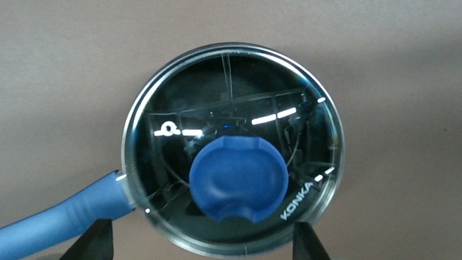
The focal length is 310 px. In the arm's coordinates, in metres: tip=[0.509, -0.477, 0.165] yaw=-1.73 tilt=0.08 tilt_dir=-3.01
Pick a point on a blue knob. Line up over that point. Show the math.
Blue knob: pixel (238, 181)
Where the gripper would land: (205, 213)
Error right in the picture ≈ 0.021 m
Error up in the picture ≈ 0.021 m
Picture right, in the arm's axes = (cos(yaw), sin(yaw)) = (cos(-1.73), sin(-1.73)) = (-0.159, -0.987)
Picture up, in the arm's axes = (-sin(yaw), cos(yaw)) = (0.987, -0.159)
Move = error right · picture right + error up · picture up = 0.021 · (-0.159, -0.987) + 0.021 · (0.987, -0.159) = (0.017, -0.024) m
New position = tip + move = (0.509, -0.477) + (0.017, -0.024) = (0.526, -0.501) m
Distance to move = √(0.017² + (-0.024)²) = 0.029 m
Lined up already (within 0.02 m)? 0.029 ≥ 0.02, so no
